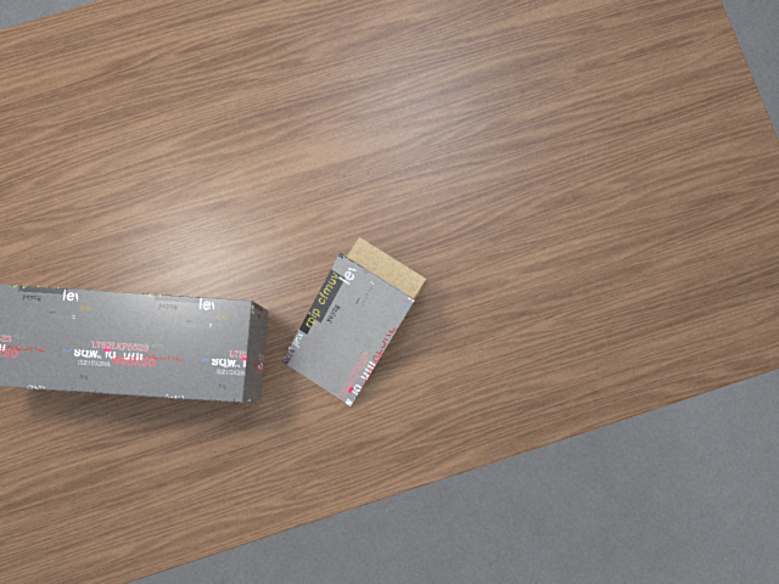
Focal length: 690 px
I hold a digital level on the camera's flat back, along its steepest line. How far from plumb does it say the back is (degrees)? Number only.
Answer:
82
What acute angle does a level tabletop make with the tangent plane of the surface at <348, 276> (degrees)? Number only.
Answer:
30
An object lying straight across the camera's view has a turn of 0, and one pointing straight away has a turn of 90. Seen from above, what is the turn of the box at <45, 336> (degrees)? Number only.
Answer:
4
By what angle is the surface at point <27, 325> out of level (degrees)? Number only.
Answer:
0
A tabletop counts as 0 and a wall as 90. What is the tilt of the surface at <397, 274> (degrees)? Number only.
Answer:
0
